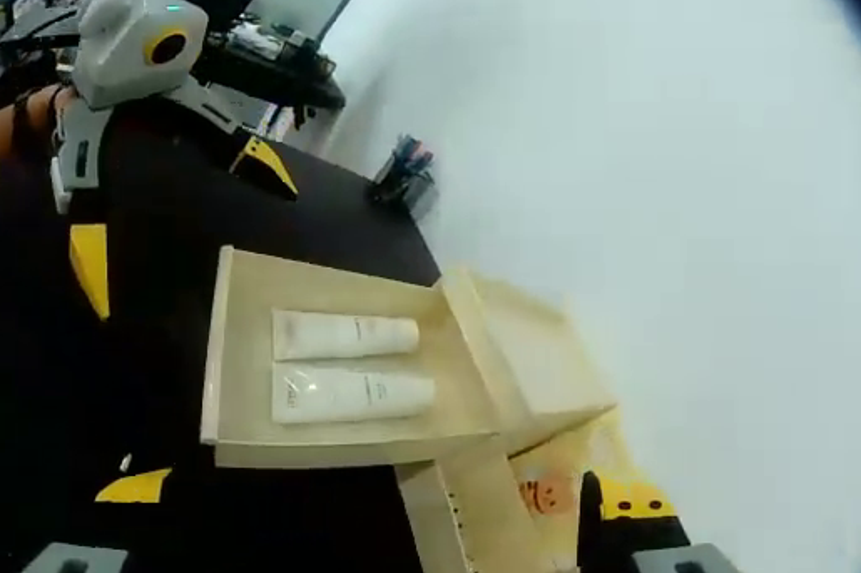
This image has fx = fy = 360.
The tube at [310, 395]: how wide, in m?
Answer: around 0.034 m
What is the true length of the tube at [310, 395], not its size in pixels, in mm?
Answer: around 113 mm
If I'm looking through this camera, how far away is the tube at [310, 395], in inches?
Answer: around 8.8 in
